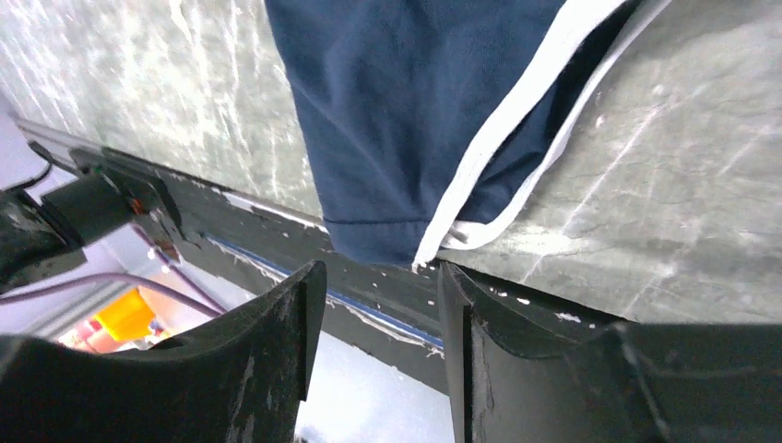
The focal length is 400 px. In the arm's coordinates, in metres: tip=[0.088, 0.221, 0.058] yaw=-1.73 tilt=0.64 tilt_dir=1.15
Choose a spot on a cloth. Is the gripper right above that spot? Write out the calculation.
Cloth: pixel (438, 82)
Spot straight below the gripper: (433, 220)
Error right in the image ≈ -0.004 m
Error up in the image ≈ 0.058 m
Image right, in the arm's axes = (cos(yaw), sin(yaw)) = (cos(-1.73), sin(-1.73)) = (-0.159, -0.987)
Image up, in the arm's axes = (-sin(yaw), cos(yaw)) = (0.987, -0.159)
Move = error right * image right + error up * image up = -0.004 * (-0.159, -0.987) + 0.058 * (0.987, -0.159) = (0.058, -0.005) m
Goal = tip + move = (0.088, 0.221) + (0.058, -0.005) = (0.146, 0.216) m
Length of the move = sqrt(0.058^2 + (-0.005)^2) = 0.058 m
Lined up (within 0.02 m)? 0.058 >= 0.02, so no
